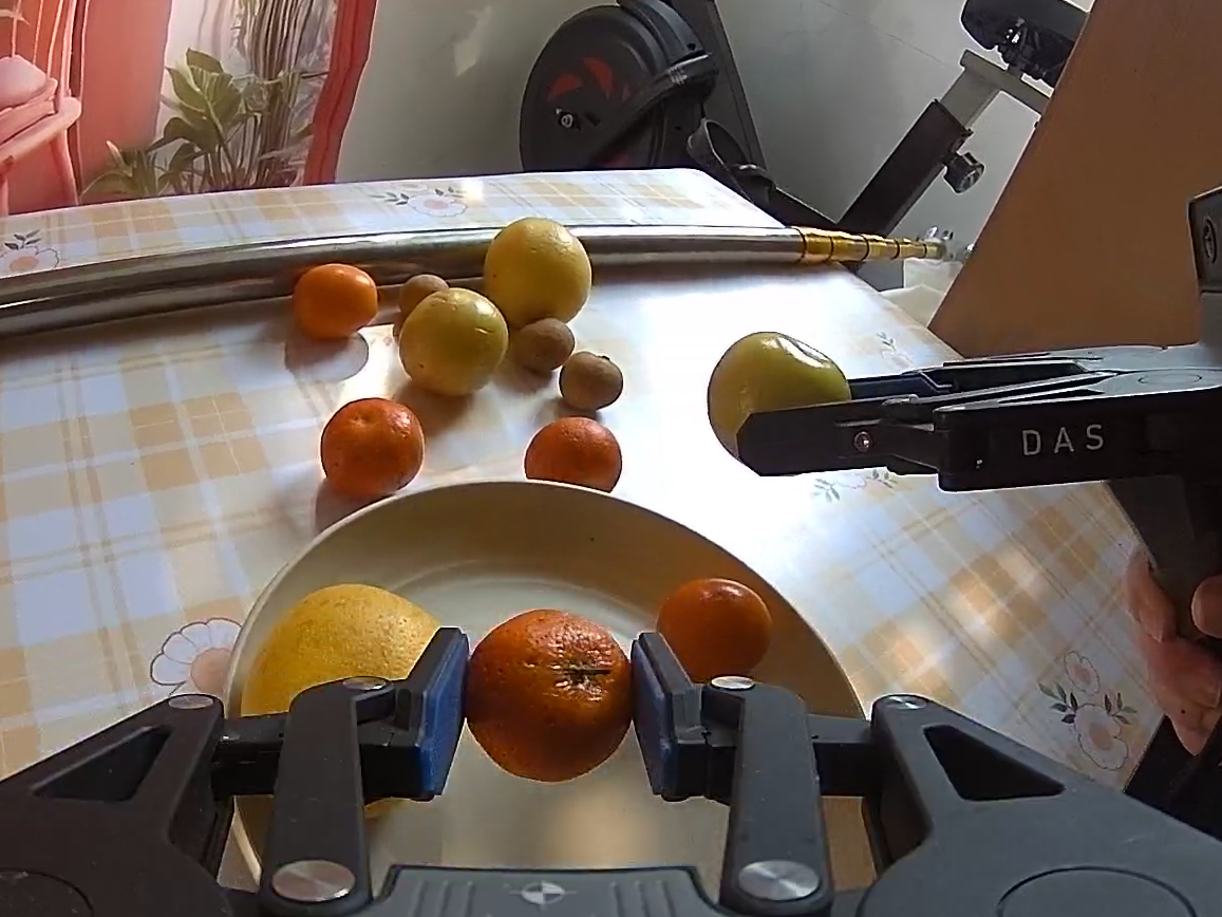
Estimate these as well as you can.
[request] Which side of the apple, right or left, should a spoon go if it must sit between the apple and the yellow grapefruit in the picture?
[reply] left
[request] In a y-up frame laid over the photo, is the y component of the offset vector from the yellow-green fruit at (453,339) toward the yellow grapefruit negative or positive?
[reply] negative
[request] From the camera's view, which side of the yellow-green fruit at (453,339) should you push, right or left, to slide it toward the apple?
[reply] left
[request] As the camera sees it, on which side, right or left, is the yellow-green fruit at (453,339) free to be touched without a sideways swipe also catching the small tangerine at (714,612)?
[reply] left
